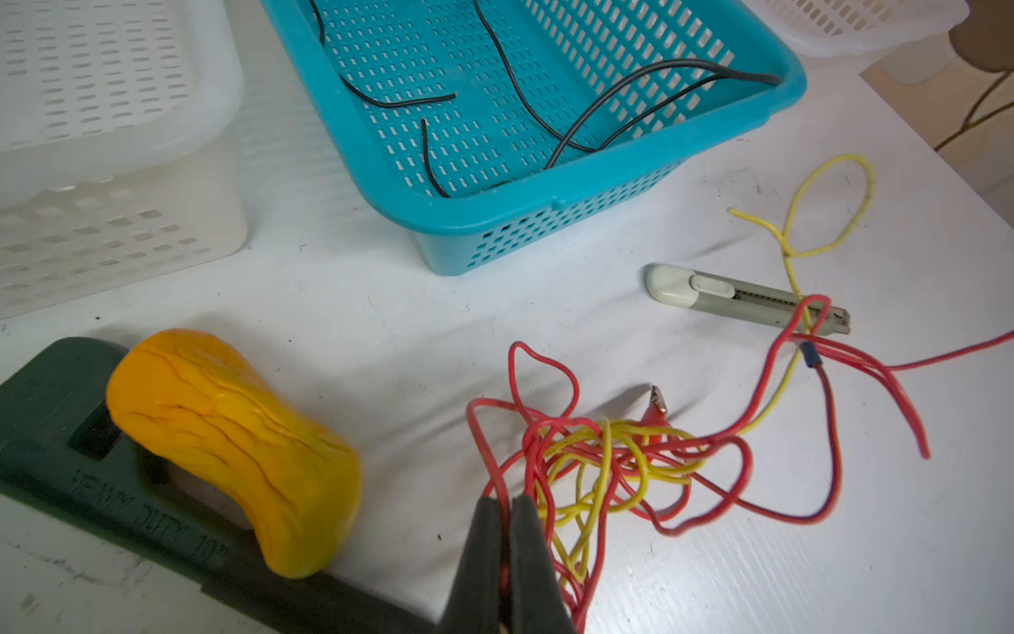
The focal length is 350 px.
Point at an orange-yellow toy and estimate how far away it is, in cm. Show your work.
Location: (188, 397)
Opposite edges: (137, 346), (343, 539)
Size in the image = sqrt((343 - 137)**2 + (539 - 346)**2) = 282 px
True size ~ 11.2 cm
Depth = focal length * true size / size in the image = 350 * 11.2 / 282 = 13.9 cm
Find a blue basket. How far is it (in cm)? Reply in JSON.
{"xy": [410, 49], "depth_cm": 30.2}
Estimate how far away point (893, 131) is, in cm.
40.6
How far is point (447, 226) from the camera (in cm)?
11.8
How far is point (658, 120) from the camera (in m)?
0.271
